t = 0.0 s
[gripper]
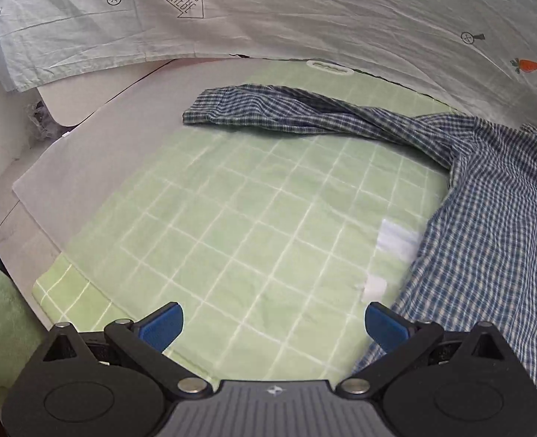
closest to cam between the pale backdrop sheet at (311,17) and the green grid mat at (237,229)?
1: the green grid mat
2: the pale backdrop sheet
1
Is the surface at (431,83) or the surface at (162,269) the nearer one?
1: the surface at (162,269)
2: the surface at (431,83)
1
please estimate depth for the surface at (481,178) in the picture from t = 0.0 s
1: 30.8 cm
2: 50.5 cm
1
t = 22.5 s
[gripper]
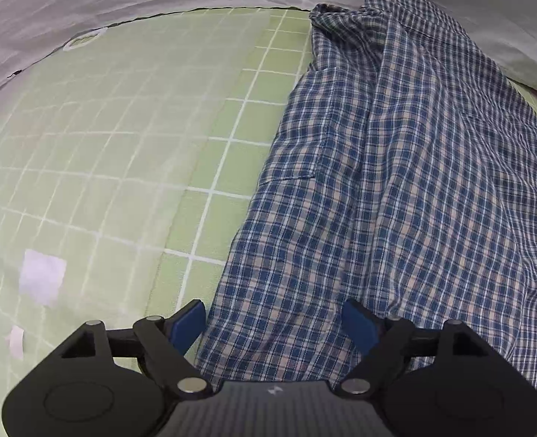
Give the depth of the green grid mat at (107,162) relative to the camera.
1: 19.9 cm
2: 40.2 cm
1
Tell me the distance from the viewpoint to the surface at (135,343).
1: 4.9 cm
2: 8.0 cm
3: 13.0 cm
2
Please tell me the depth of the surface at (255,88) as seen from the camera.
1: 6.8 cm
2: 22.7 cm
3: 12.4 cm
2
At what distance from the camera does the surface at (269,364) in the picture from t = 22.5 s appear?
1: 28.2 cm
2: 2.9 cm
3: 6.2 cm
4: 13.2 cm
4
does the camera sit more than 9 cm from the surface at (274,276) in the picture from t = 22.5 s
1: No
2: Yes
2
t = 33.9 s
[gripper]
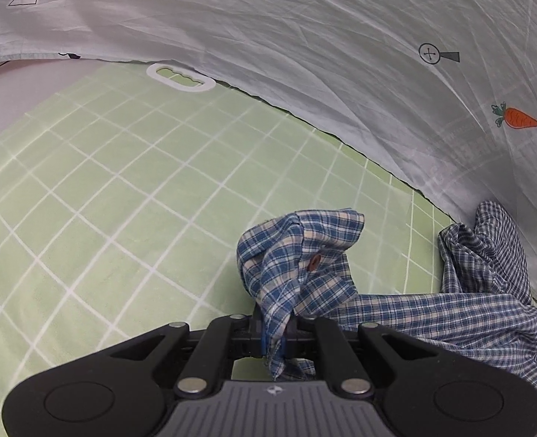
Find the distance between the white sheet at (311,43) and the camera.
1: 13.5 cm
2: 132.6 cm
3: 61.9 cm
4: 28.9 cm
4
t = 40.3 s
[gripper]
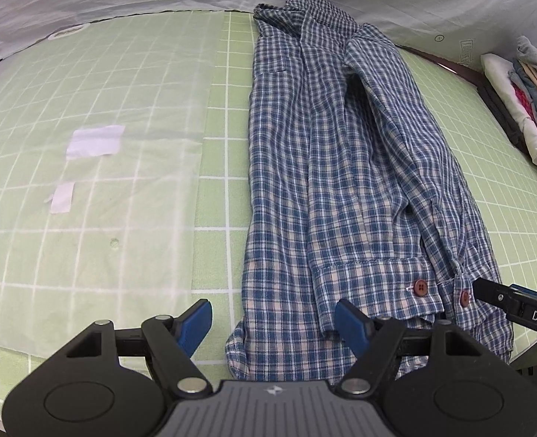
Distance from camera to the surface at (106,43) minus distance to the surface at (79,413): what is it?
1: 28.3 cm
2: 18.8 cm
1
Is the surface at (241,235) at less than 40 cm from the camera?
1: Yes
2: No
1
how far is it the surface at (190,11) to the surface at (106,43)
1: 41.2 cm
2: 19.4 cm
2
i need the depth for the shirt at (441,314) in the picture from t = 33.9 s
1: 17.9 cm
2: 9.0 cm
1
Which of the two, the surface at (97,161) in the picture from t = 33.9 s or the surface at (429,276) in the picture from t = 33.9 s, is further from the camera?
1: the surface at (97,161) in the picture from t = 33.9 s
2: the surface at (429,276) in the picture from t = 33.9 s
2
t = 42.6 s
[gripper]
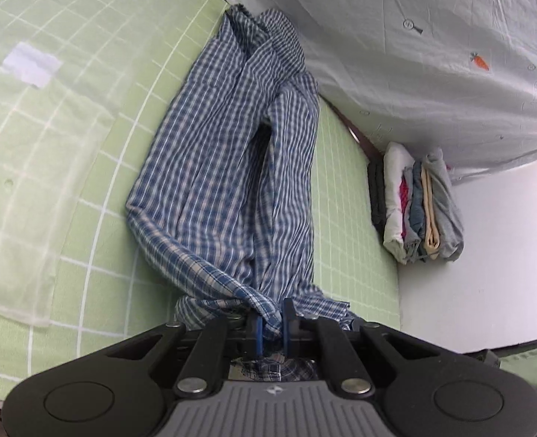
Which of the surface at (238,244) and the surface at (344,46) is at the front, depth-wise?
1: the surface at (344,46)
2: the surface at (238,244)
2
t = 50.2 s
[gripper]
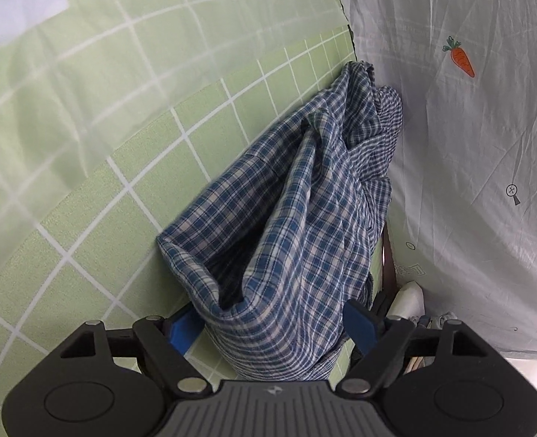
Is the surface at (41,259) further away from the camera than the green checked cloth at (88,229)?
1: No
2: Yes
1
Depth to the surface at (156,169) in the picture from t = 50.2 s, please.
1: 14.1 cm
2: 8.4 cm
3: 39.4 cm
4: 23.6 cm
1
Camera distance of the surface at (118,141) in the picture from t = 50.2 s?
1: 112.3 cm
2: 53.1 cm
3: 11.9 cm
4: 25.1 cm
3
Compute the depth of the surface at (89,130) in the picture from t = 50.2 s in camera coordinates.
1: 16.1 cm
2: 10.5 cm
2
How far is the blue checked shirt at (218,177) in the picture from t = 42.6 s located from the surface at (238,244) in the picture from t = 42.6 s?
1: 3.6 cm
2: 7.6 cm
2
